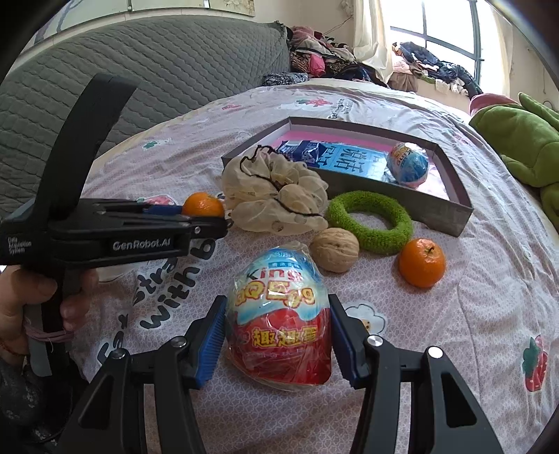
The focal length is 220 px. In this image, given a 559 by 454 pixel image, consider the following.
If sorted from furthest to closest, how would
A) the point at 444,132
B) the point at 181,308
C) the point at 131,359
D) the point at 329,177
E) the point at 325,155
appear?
1. the point at 444,132
2. the point at 325,155
3. the point at 329,177
4. the point at 181,308
5. the point at 131,359

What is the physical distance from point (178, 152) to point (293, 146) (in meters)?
0.241

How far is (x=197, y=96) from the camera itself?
0.746m

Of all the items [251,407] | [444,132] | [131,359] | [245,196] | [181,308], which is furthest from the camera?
[444,132]

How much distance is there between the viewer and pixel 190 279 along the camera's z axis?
0.166 meters

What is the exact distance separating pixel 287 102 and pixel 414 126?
38.8 cm

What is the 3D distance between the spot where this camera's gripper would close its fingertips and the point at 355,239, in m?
0.068

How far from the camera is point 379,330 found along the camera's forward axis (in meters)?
0.121

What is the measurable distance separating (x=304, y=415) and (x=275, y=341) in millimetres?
56

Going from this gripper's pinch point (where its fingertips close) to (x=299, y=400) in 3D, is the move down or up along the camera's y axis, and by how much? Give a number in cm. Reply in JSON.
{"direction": "down", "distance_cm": 5.0}

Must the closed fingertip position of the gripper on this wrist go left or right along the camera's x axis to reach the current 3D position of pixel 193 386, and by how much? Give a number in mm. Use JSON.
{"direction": "left", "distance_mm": 31}

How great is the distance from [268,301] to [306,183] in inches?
4.55

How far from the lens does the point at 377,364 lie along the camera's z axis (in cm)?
6.0

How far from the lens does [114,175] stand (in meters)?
0.328

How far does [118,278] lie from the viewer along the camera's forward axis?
157mm

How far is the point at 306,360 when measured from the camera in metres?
0.082

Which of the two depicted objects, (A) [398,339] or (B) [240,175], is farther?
(B) [240,175]

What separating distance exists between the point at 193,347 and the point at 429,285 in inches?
6.09

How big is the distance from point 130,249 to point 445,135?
670mm

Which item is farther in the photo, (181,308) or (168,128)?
(168,128)

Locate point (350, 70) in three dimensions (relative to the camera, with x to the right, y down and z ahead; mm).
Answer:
(639, -1532, 1340)

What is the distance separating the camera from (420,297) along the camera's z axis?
0.129m

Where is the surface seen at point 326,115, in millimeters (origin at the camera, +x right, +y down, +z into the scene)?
(122, -324, 459)

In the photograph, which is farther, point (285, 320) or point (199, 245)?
point (199, 245)

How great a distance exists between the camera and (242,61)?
0.896 meters

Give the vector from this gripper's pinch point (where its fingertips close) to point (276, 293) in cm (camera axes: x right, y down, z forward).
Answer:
(-0.2, -1.6, -3.9)

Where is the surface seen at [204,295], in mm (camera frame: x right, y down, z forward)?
(-56, 39, 156)
